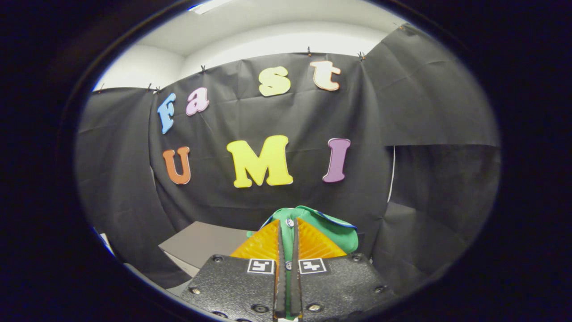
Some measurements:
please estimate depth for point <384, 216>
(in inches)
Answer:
Roughly 27.9 in from the viewpoint.
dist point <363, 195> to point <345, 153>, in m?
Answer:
Approximately 0.326 m.
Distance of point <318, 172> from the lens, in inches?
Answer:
The camera is 31.7 in from point <318, 172>.
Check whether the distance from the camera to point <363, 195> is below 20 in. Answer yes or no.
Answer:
No.
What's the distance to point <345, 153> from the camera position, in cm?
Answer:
Depth: 77.9 cm.
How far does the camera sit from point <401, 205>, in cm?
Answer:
That's 60.5 cm.
